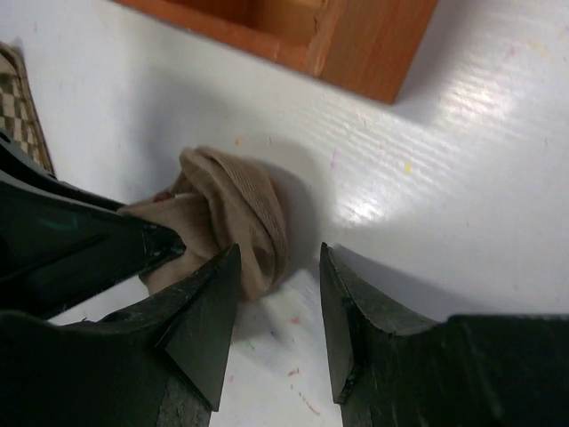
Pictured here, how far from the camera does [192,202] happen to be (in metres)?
0.170

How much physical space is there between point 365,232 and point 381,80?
5.7cm

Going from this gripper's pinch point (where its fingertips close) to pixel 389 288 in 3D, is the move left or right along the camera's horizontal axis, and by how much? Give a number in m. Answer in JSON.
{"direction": "right", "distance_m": 0.043}

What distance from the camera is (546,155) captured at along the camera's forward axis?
9.9 cm

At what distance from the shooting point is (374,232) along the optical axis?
0.445ft

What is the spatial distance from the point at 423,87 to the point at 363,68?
0.030 m

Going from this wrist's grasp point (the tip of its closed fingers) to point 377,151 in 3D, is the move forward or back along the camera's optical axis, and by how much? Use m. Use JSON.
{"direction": "back", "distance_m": 0.018}

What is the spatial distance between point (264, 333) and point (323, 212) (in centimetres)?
7.5

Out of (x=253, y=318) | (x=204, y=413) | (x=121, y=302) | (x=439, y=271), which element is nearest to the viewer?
(x=204, y=413)

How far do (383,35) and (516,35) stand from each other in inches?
1.54

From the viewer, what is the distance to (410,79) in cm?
12.0

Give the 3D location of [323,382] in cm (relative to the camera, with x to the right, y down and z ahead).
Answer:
(1.4, 7.9, 16.0)

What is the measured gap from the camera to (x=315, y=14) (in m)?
0.137

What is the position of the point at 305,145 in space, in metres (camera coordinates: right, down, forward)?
(0.006, -0.029, 0.152)

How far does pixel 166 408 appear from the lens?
0.235 feet

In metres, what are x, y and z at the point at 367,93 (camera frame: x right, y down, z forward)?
(0.024, -0.037, 0.108)

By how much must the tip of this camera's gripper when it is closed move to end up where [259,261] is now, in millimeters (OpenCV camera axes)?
(-9, 3, 3)

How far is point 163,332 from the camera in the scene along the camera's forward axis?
0.067 meters

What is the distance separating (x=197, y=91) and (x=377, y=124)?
11.0 cm

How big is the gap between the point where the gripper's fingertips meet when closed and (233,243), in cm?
2.9

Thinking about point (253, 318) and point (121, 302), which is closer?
point (253, 318)

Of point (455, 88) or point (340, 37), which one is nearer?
point (340, 37)

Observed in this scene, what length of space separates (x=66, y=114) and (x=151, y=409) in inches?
12.93

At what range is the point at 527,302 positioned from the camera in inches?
4.17

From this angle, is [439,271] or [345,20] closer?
[345,20]

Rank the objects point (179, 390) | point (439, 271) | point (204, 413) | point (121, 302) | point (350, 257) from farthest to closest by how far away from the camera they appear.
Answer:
1. point (121, 302)
2. point (350, 257)
3. point (439, 271)
4. point (204, 413)
5. point (179, 390)

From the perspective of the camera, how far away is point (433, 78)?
116mm
